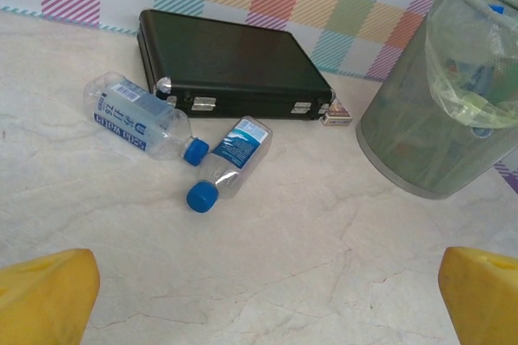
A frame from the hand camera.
Question: With x set to the bottle near (116,102)'s center column, would img[:, :x] contain the blue cap near (203,194)'s center?
Answer: No

Question: To centre the bottle near (116,102) in the frame, would a right or left pan of the camera help?
Answer: Left

